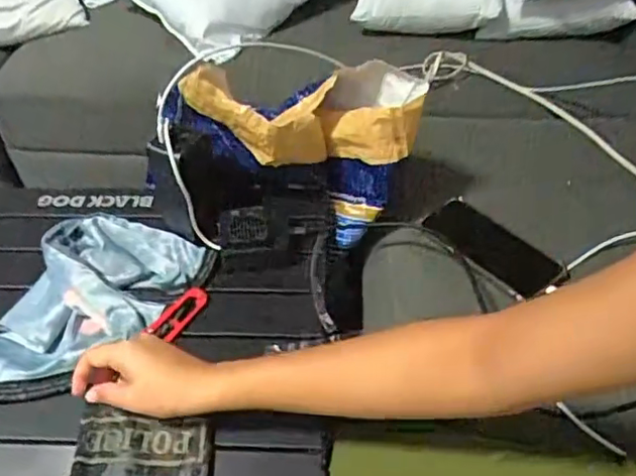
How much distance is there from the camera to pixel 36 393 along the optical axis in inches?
22.05

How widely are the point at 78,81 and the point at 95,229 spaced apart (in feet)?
1.833

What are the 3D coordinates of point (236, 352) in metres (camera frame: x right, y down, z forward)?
(-0.082, 0.115, 0.607)

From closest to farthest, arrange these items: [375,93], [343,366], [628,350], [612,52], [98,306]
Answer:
[628,350] < [343,366] < [98,306] < [375,93] < [612,52]

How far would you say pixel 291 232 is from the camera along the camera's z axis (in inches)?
27.04

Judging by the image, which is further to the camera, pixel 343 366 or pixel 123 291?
pixel 123 291

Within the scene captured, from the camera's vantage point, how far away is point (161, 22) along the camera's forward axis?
1.118 m

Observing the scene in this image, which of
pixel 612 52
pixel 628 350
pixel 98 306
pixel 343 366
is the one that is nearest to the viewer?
pixel 628 350

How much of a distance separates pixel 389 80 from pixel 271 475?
448 mm

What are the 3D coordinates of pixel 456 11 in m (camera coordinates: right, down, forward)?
(0.249, -0.409, 1.085)

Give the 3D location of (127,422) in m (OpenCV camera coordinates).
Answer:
(-0.167, 0.161, 0.526)

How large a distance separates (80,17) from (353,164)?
0.758m

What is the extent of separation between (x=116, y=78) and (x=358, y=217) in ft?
2.143

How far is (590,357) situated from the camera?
358 mm

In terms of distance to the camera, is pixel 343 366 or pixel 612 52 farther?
pixel 612 52

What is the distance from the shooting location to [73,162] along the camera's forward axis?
45.25 inches

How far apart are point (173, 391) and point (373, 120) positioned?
36.2 centimetres

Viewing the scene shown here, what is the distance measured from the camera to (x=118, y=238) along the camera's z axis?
66.7 cm

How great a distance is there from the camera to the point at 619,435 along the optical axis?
0.587 meters

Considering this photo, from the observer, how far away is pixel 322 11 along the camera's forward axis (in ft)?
3.759

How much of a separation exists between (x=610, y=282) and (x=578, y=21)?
0.861 m

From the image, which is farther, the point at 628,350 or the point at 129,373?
the point at 129,373

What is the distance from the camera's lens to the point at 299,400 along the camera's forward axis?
0.478 meters
